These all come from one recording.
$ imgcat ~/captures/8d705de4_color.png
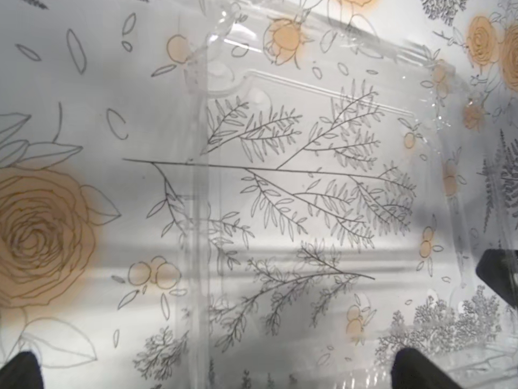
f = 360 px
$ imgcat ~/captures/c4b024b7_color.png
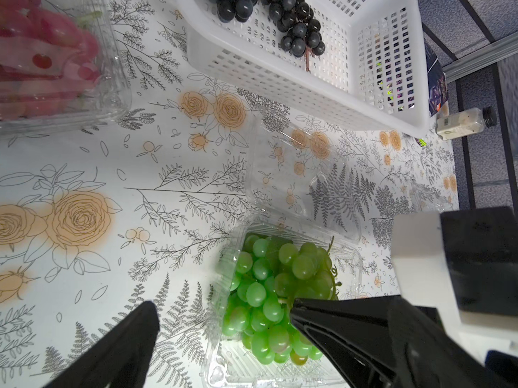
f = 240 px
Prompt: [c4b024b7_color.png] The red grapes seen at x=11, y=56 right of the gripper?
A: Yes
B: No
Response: B: No

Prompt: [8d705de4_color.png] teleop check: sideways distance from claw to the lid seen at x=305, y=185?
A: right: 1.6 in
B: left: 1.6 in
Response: A: right: 1.6 in

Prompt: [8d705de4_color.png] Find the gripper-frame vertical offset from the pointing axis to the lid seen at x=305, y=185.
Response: up: 0.2 in

